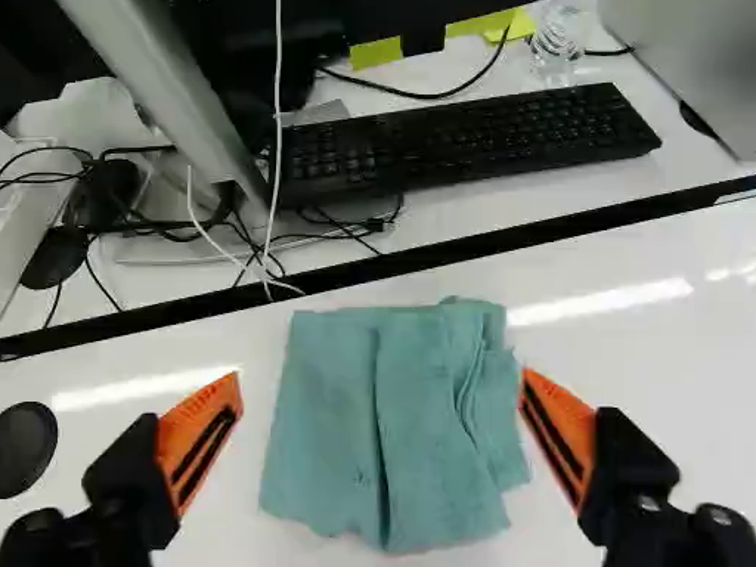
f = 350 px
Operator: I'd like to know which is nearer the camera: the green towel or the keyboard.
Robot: The green towel.
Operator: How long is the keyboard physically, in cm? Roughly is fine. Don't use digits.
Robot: Forty-two centimetres.
